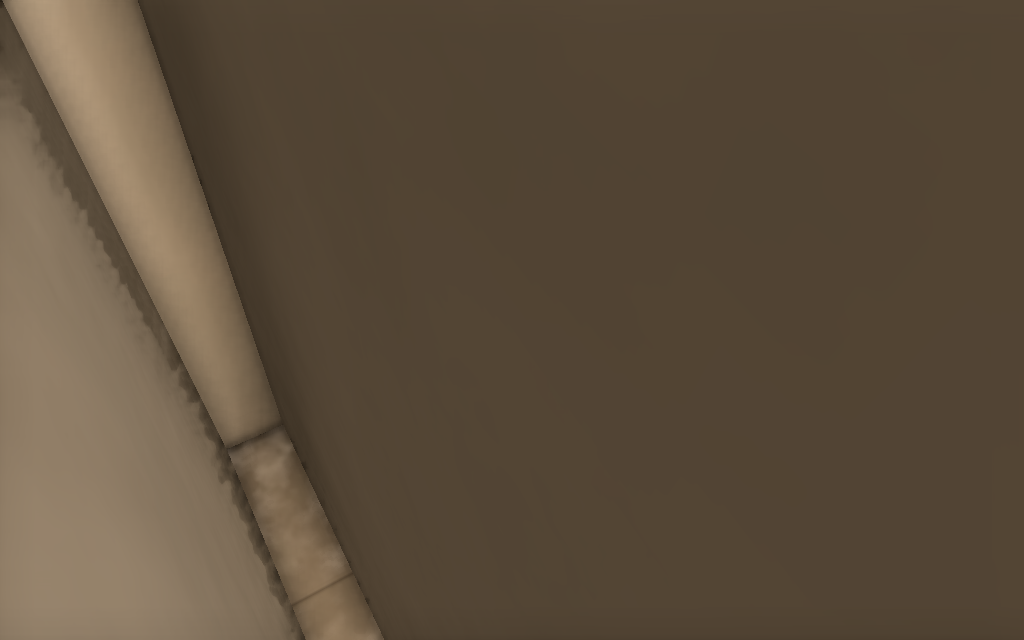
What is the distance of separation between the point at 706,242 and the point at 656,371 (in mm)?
30

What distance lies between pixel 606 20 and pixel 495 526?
0.634 ft

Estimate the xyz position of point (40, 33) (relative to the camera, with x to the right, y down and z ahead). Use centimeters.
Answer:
(-40.9, -24.8, 63.6)

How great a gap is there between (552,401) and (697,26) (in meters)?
0.098

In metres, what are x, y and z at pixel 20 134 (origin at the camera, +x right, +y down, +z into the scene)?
(-0.232, -0.087, 0.346)

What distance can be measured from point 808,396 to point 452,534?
25.9cm

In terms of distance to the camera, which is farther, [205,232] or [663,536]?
[205,232]

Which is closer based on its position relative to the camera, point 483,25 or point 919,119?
point 919,119

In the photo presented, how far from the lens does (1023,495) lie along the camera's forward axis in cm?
7.1

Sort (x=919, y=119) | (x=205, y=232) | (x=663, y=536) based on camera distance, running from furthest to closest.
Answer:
(x=205, y=232) > (x=663, y=536) > (x=919, y=119)

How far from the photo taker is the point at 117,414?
27.3cm

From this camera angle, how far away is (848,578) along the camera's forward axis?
99 mm

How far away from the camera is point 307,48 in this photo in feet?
0.761

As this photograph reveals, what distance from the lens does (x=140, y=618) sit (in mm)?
176

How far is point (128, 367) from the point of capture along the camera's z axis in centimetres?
37.0

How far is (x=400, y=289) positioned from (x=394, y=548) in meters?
0.350

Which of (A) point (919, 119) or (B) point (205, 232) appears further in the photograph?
(B) point (205, 232)

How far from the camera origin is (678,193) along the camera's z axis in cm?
9.9

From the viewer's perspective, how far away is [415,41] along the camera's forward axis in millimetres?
156

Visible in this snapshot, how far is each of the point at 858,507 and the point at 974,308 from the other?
34 millimetres

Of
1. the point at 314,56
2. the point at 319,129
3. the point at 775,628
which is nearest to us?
the point at 775,628

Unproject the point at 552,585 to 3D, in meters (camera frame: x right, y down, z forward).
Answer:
(0.012, 0.080, 0.222)

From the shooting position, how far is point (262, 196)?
0.444 metres
